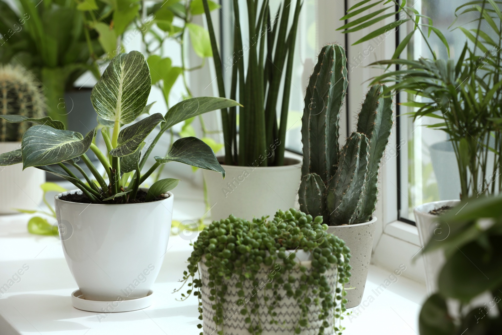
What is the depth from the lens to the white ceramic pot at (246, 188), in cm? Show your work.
Opposite edges: (207, 196), (299, 184)
Actual size across the view ≈ 11.6 cm
Apparent size = √((299 - 207)² + (196 - 184)²) = 93 px
Focal length ≈ 1210 px
Distance from the camera = focal length × actual size / apparent size = 1210 × 11.6 / 93 = 150.9 cm
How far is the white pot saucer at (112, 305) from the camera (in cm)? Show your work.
Opposite edges: (71, 300), (153, 301)
Actual size across the view ≈ 9.3 cm
Apparent size = √((153 - 71)² + (301 - 300)²) = 82 px
Distance from the camera = focal length × actual size / apparent size = 1210 × 9.3 / 82 = 137.2 cm
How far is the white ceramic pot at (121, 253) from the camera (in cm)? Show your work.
Opposite edges: (55, 213), (172, 213)
Actual size across the view ≈ 13.1 cm
Apparent size = 172 - 55 = 117 px
Distance from the camera = focal length × actual size / apparent size = 1210 × 13.1 / 117 = 135.5 cm
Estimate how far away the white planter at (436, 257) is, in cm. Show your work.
Opposite edges: (453, 199), (428, 293)
Actual size across the view ≈ 9.8 cm
Apparent size = √((453 - 428)² + (293 - 199)²) = 97 px
Distance from the camera = focal length × actual size / apparent size = 1210 × 9.8 / 97 = 122.2 cm
